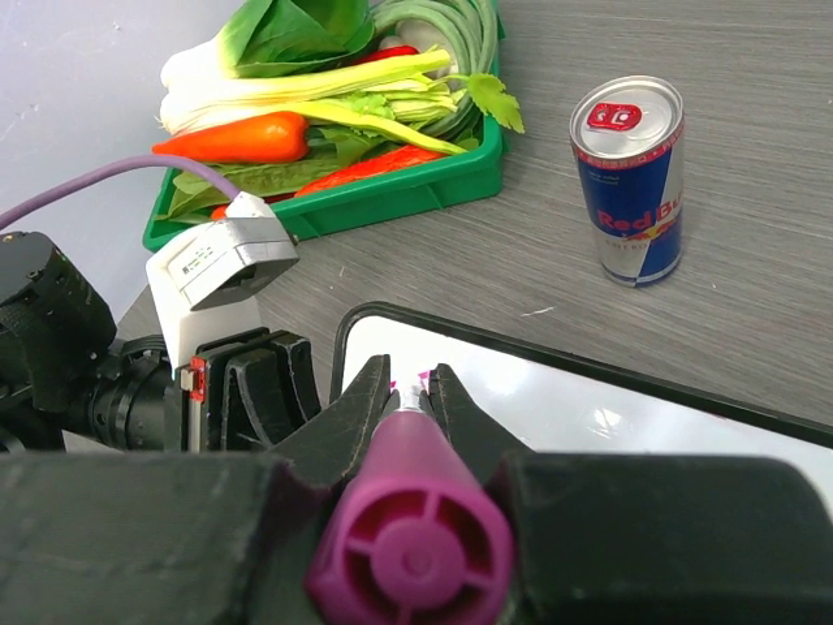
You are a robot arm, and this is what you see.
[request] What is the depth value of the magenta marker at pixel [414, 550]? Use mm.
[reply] 48 millimeters
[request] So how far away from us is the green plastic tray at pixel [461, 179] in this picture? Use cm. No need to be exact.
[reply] 39 centimeters
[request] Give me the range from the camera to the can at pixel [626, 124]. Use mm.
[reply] 236 millimeters
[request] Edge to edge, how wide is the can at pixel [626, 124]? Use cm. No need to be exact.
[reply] 5 centimeters
